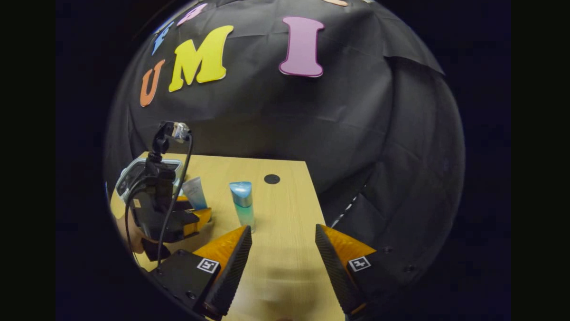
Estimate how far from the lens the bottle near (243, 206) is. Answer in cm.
24.9 centimetres.
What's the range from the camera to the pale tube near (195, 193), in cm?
26.8 centimetres.
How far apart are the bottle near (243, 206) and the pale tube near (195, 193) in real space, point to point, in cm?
11.7 centimetres.
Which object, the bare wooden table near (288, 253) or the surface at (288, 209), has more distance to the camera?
The surface at (288, 209).
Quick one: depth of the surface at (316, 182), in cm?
69.6 centimetres.
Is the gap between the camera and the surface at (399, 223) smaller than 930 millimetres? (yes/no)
Yes.
